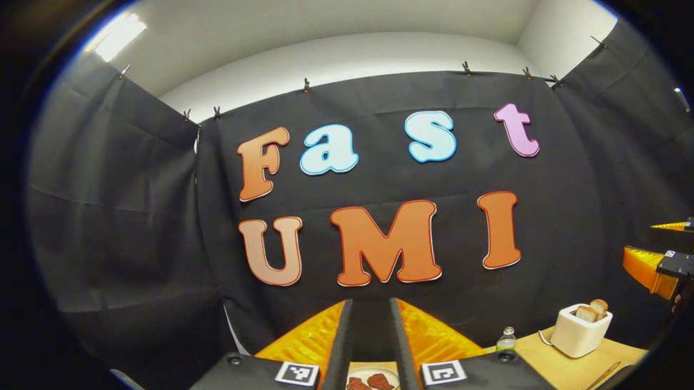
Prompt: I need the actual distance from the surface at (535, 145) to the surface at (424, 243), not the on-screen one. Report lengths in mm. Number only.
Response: 602

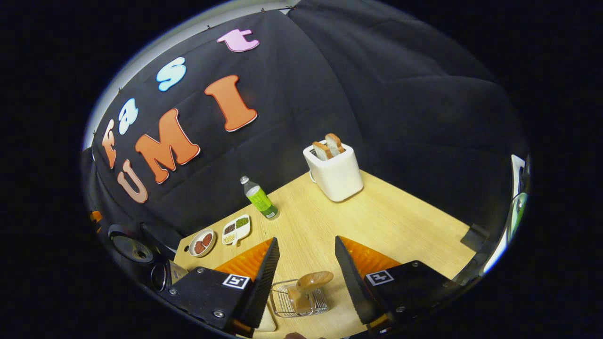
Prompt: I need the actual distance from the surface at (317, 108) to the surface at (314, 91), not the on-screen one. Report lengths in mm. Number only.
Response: 109

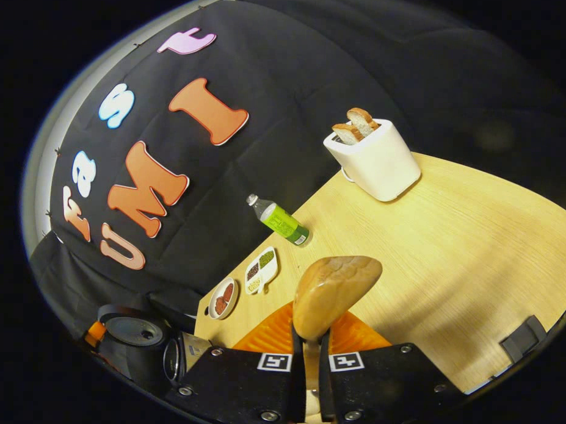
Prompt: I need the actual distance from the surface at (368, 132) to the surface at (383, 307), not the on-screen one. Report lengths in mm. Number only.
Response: 341

